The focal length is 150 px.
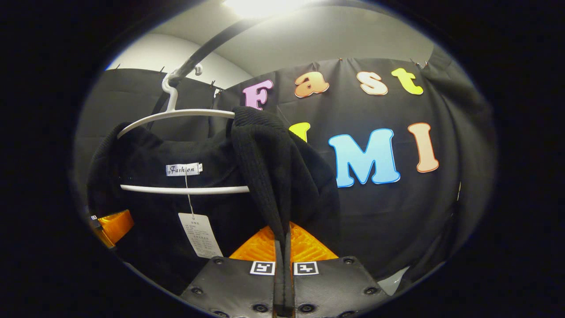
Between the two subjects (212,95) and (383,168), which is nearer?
(383,168)

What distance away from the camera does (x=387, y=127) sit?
545 mm

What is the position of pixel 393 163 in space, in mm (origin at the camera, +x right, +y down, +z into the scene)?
(512, 4, 515)

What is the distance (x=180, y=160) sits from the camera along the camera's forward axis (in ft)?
0.49

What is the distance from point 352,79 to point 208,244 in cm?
101.0

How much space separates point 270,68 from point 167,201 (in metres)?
2.87

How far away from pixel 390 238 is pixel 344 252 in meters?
0.25

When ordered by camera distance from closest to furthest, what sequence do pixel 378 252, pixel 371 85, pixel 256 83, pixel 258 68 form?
1. pixel 378 252
2. pixel 371 85
3. pixel 256 83
4. pixel 258 68

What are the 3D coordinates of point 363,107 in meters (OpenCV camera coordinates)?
(0.417, -0.326, 0.613)

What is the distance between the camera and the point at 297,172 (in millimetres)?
136

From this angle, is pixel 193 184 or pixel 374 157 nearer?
pixel 193 184

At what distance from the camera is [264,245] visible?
0.09m

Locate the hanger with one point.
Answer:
(176, 114)

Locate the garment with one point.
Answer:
(145, 203)

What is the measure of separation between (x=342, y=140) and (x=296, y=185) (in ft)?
1.96

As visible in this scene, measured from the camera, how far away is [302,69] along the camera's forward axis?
2.674 feet

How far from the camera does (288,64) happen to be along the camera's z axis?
198.2 cm

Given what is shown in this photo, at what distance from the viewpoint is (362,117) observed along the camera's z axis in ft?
2.00

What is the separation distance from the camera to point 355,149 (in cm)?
61.2
